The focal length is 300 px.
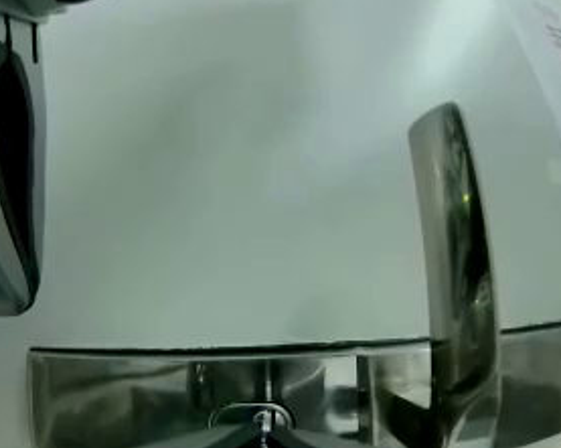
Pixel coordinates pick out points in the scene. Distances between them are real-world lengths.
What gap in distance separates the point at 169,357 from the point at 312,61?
0.207 metres

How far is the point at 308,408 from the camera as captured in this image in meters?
0.125

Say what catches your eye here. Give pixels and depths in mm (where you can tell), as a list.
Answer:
- lock cylinder [248, 420]
- metal lock plate [112, 396]: 129 mm
- lever handle [450, 274]

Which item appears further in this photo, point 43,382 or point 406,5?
point 406,5

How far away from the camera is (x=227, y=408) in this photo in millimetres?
128

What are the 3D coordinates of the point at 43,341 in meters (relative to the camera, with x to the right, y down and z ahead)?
(-0.139, 0.063, 0.142)

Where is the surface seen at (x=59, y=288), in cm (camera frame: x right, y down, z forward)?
(-13.0, 3.4, 15.4)

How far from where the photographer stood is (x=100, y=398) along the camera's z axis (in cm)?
12.9

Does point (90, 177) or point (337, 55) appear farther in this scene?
point (337, 55)

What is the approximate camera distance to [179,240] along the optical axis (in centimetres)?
16.4

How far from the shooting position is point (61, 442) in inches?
4.74

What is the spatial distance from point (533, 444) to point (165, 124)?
30.4 centimetres

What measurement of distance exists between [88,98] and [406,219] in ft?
0.747

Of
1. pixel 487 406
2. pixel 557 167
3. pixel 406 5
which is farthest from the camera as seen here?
pixel 406 5

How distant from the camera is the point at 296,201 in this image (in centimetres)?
17.2

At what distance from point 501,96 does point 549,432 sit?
0.240m

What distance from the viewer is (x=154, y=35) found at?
8.42 inches

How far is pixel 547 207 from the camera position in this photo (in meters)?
0.176
